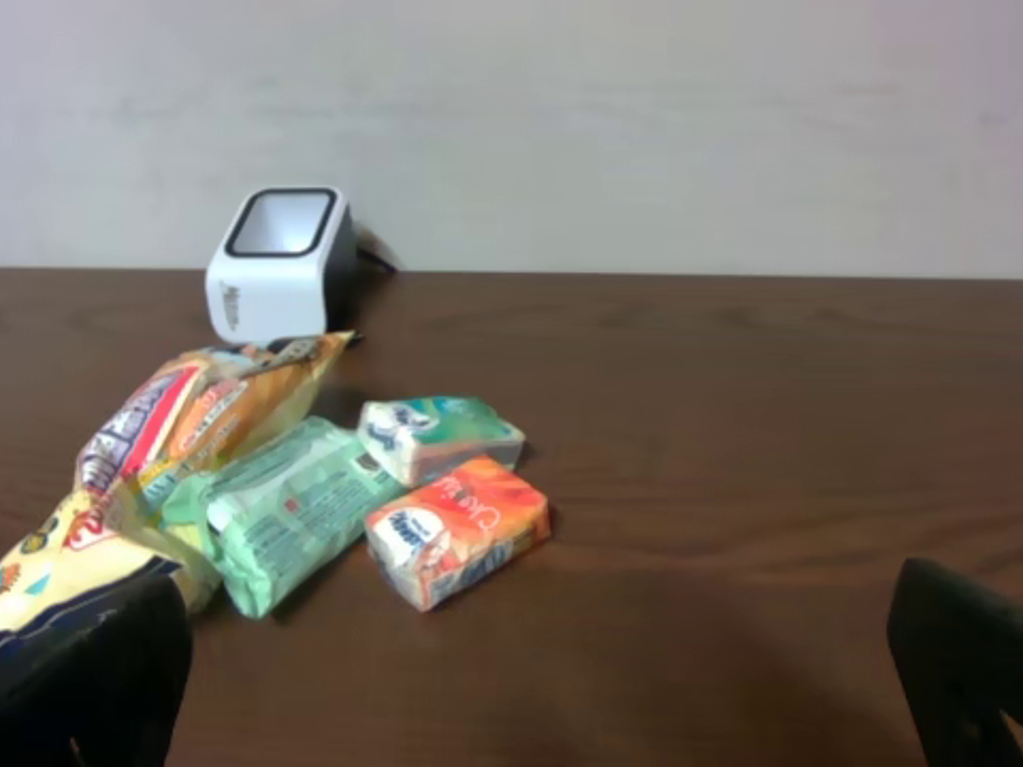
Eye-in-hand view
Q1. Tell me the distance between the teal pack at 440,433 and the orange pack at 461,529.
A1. Around 2.3 inches, point to point.

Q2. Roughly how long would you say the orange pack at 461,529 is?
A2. Estimated 3.0 inches.

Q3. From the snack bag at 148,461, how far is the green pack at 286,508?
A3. Looks like 2.6 inches.

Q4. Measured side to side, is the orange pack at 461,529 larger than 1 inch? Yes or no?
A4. yes

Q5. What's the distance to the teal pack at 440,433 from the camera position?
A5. I'd say 13.4 inches.

